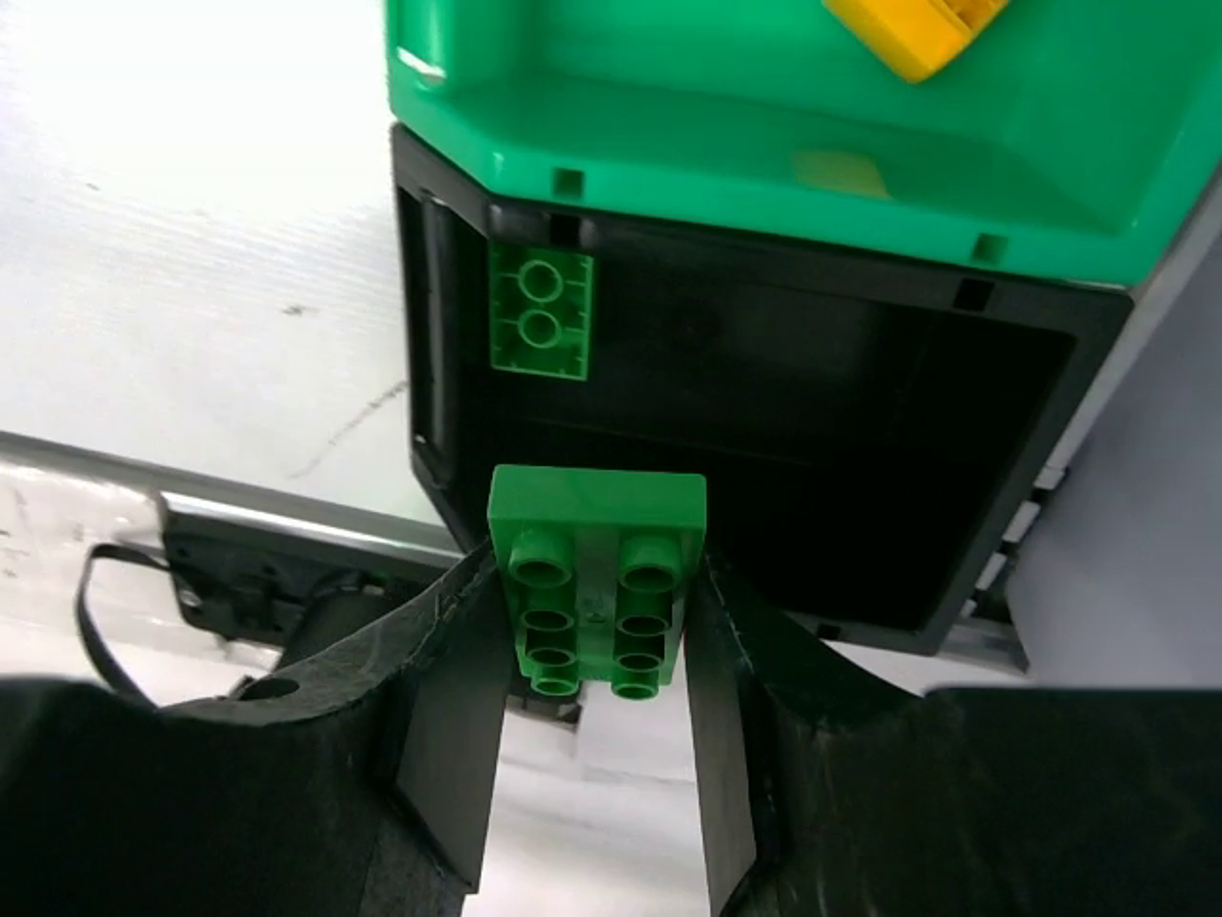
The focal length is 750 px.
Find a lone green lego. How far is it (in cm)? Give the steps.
Location: (539, 312)
Edge pixels: (490, 310), (591, 315)
Size in pixels = √((591 − 490)² + (315 − 310)²) = 101 px
True size ≈ 3.2 cm
Depth = focal length × true size / size in pixels = 750 × 3.2 / 101 = 23.8 cm
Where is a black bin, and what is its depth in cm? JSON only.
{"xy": [821, 423], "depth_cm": 27.0}
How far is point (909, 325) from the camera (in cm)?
24.5
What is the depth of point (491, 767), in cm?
12.0
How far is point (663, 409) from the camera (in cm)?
27.4
